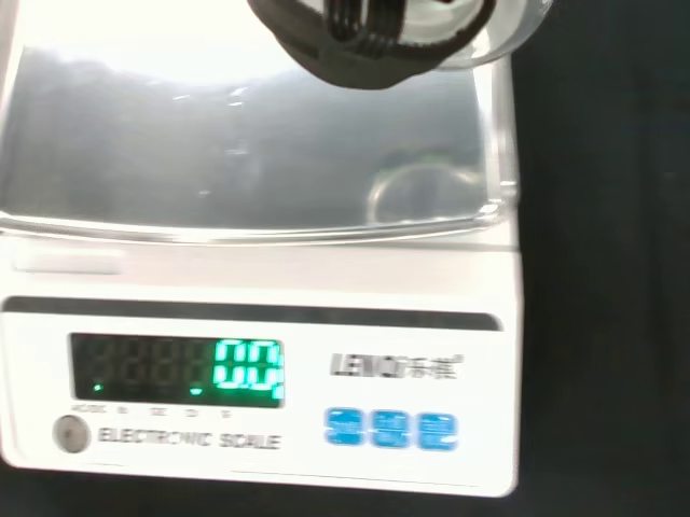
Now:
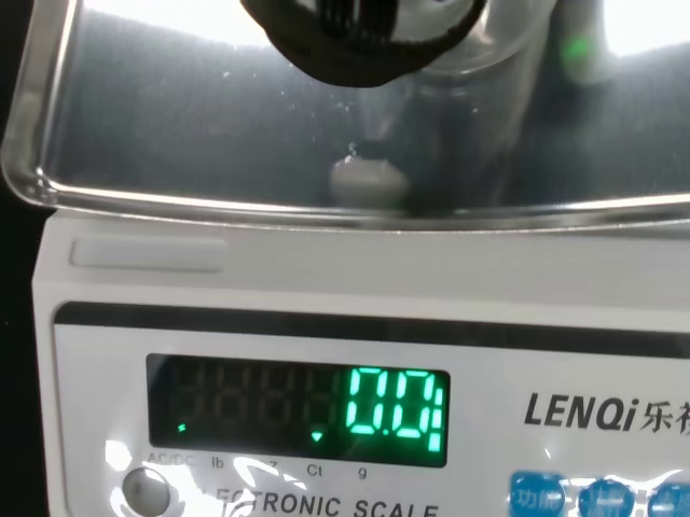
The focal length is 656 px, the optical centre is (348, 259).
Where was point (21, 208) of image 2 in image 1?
out of view
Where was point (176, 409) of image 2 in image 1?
[92, 373]
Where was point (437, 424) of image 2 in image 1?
[280, 380]
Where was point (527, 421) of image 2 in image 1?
[332, 373]
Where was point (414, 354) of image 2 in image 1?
[260, 329]
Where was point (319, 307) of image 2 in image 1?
[192, 298]
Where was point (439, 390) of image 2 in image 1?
[281, 355]
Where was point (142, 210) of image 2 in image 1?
[63, 232]
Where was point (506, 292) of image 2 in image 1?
[318, 286]
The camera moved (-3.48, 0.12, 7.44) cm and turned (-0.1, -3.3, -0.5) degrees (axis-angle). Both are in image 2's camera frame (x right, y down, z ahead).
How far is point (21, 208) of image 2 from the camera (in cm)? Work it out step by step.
In image 1: out of view, so can't triangulate
Estimated depth ≈ 17.8 cm
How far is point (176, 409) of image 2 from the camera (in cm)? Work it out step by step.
In image 1: (92, 373)
Lens distortion: small
Without the rotation = (92, 373) rotated by (0.1, 3.3, 0.5) degrees = (134, 367)
Shift in x = 134 - 176 = -42 px
Pixels from centre = 134 - 348 = -214 px
Depth = (focal length · move right - pixels from centre · move ahead) / shift = (656 · (-3.48) - (-214) · 7.44) / (-42) = (-2282.88 - (-1592.16)) / (-42) = -690.72 / (-42) = 16.4 cm
